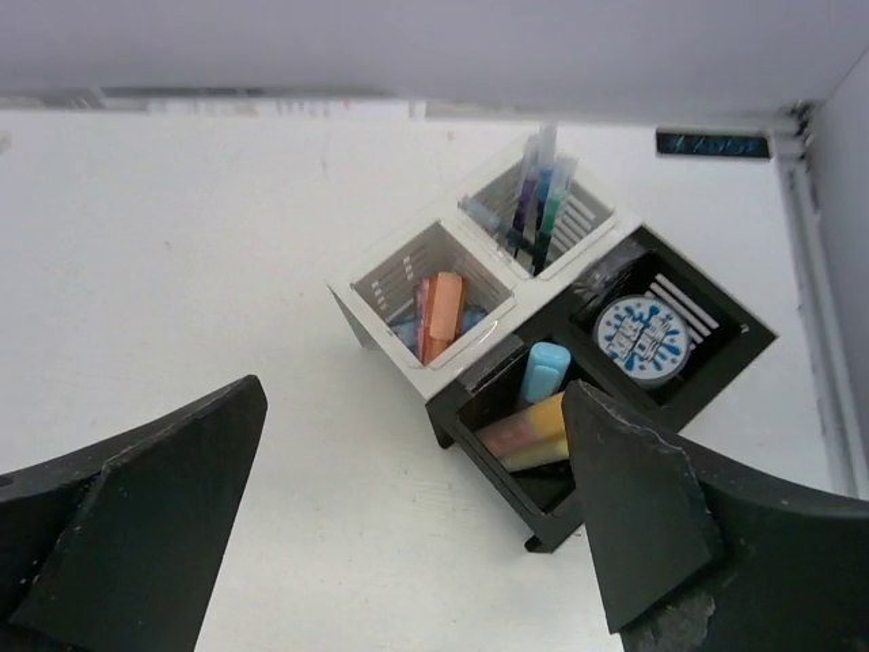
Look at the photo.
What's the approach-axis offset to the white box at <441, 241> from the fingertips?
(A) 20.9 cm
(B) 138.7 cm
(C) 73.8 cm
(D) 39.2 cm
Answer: (A)
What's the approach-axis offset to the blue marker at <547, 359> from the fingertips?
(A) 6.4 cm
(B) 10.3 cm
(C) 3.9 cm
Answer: (B)
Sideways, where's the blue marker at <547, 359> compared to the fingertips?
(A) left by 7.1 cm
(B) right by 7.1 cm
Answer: (B)
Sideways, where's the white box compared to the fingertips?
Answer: Right by 1.0 cm.
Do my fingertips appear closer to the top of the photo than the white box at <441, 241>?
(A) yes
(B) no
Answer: (B)
